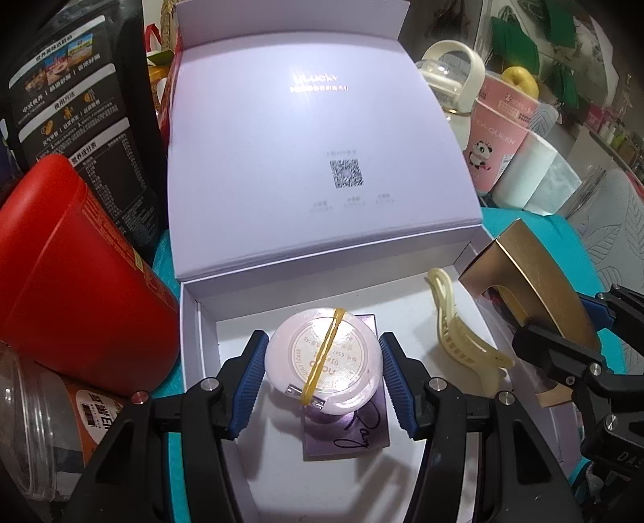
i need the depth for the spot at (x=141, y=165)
0.144m
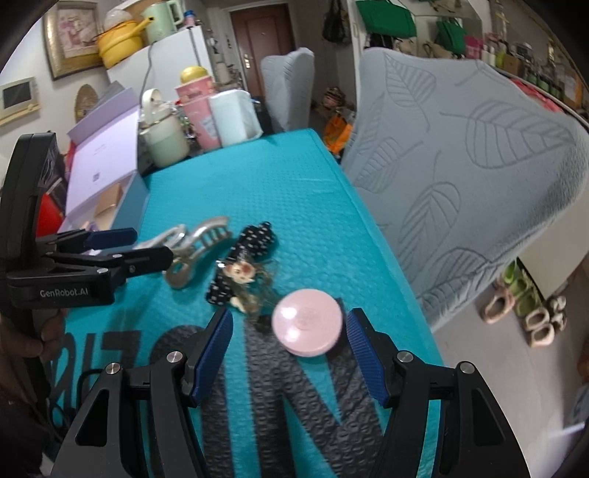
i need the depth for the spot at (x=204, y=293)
0.209m
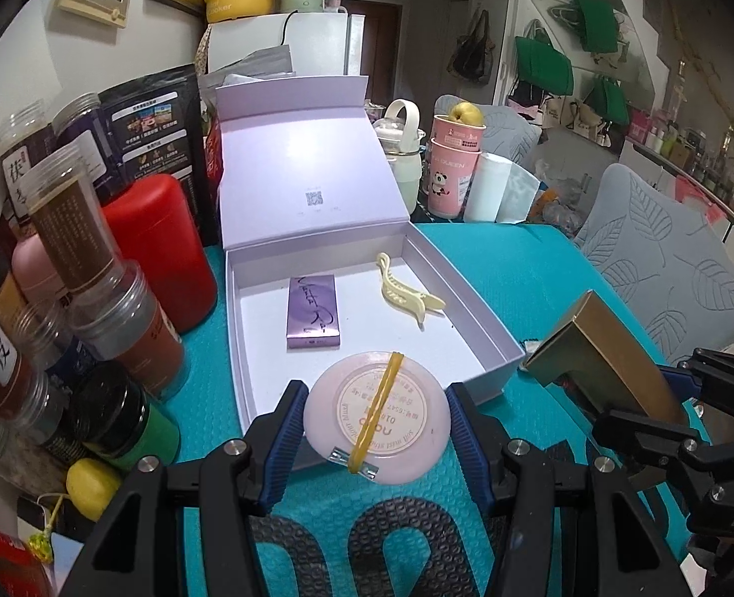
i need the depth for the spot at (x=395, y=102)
0.411m
